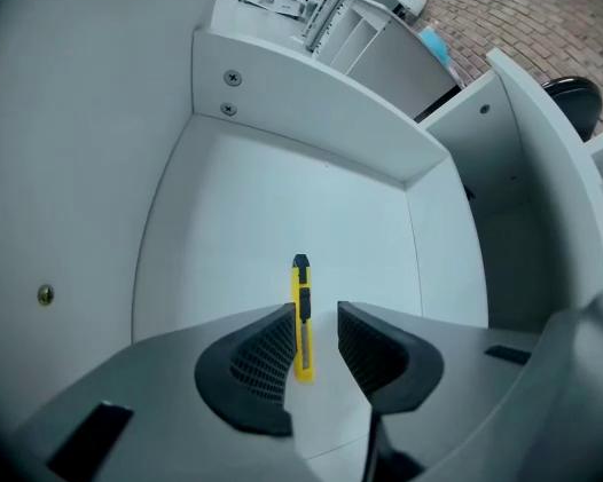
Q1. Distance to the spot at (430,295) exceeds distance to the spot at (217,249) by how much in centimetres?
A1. Approximately 6.0 cm.

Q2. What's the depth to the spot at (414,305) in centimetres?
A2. Approximately 18.6 cm.

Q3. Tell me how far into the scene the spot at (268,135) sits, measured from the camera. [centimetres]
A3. Approximately 14.9 cm.

